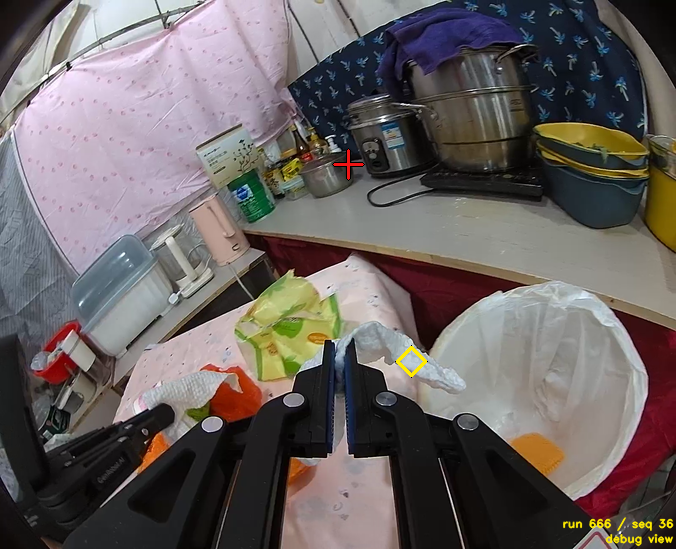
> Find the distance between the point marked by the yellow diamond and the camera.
0.130 m
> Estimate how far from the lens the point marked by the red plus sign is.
0.807 m
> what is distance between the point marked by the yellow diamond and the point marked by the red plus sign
0.808 m
